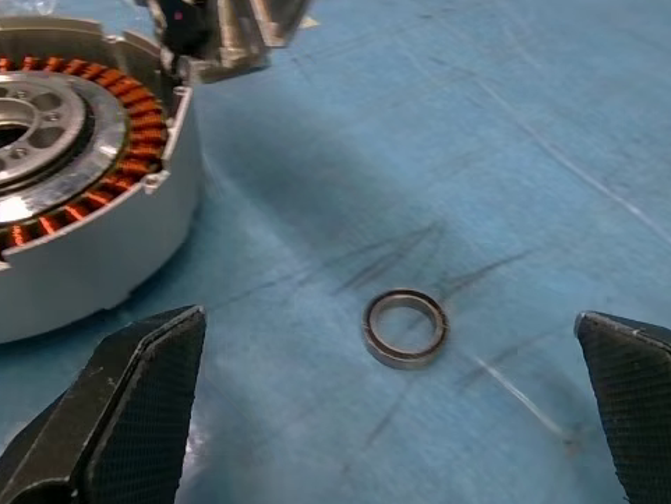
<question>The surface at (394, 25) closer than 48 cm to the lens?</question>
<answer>Yes</answer>
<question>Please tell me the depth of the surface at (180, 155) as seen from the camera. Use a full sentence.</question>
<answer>The estimated depth of the surface at (180, 155) from the camera is 12.6 cm.</answer>
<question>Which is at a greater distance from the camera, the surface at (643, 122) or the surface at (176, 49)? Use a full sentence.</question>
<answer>Out of the surface at (643, 122) and the surface at (176, 49), the one further from the camera is the surface at (643, 122).</answer>
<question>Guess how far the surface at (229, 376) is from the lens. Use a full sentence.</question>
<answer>Looking through the camera, the surface at (229, 376) is about 12.4 cm away.</answer>
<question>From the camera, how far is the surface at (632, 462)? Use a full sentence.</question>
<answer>Looking through the camera, the surface at (632, 462) is about 8.4 cm away.</answer>
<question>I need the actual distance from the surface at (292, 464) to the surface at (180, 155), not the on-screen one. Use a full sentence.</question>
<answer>The vector from the surface at (292, 464) to the surface at (180, 155) has a length of 7.2 cm.</answer>
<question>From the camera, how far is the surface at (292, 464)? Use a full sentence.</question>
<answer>The estimated depth of the surface at (292, 464) from the camera is 11.2 cm.</answer>
